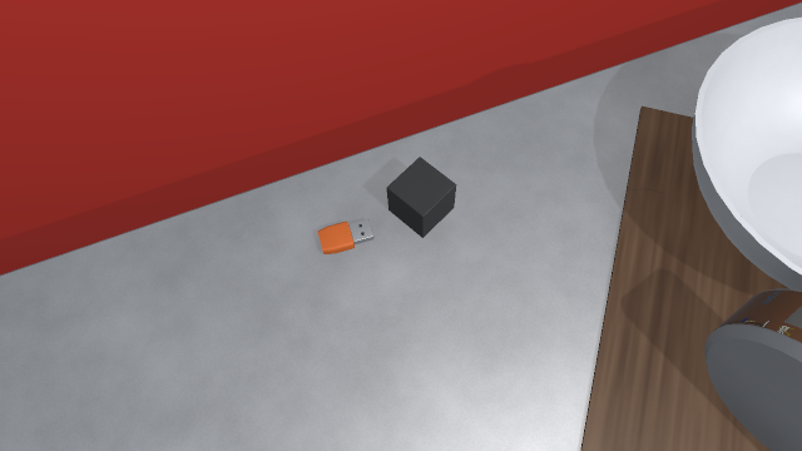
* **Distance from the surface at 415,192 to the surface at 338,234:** 50 millimetres
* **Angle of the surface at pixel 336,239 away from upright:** 88°
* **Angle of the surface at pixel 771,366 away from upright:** 0°
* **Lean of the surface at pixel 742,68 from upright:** 24°
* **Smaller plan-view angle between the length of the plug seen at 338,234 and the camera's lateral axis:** 16°
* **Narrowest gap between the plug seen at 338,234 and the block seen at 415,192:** 14 millimetres
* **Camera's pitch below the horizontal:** 63°
